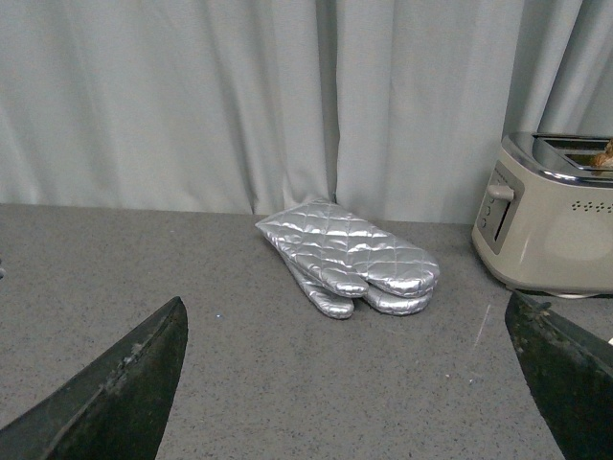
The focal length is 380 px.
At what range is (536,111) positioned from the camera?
22.70 inches

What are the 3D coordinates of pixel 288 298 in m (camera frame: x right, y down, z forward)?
(-0.024, 0.085, 0.520)

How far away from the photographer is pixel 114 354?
75 millimetres

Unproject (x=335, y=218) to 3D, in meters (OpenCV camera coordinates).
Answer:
(0.048, -0.027, 0.625)

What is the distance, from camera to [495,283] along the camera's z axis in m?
0.559

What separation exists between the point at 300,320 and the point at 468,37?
0.451 metres

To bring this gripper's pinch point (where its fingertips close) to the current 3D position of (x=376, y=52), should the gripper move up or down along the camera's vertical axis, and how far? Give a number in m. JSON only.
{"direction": "up", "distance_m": 0.277}

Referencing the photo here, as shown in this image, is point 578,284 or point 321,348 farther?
point 578,284

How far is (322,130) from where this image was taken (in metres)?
0.615

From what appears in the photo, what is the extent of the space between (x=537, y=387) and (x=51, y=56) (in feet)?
2.381

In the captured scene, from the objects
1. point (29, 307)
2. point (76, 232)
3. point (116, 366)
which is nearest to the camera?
point (116, 366)

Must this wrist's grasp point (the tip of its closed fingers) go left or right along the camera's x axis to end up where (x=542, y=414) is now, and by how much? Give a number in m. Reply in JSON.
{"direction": "right", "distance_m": 0.044}

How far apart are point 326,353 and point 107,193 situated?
20.39 inches

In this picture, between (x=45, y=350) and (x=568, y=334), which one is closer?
(x=568, y=334)

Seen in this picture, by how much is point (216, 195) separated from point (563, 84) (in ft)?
1.914

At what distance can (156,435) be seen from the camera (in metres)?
0.083

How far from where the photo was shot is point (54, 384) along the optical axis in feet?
1.288

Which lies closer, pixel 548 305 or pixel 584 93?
pixel 548 305

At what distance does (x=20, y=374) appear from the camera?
40.3 cm

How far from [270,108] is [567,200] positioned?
1.427 feet

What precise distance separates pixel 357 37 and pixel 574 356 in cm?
53.9

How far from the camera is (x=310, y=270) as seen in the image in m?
0.511

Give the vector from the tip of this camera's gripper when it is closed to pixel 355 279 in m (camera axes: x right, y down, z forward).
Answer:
(0.053, 0.037, 0.387)

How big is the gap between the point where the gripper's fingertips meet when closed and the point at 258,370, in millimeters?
345

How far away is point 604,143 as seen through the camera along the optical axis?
1.791 ft

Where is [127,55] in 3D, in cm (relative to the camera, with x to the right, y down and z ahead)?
(-26.7, -27.1, 56.9)

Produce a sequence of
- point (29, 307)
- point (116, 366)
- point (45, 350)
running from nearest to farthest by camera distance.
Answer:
point (116, 366) < point (45, 350) < point (29, 307)
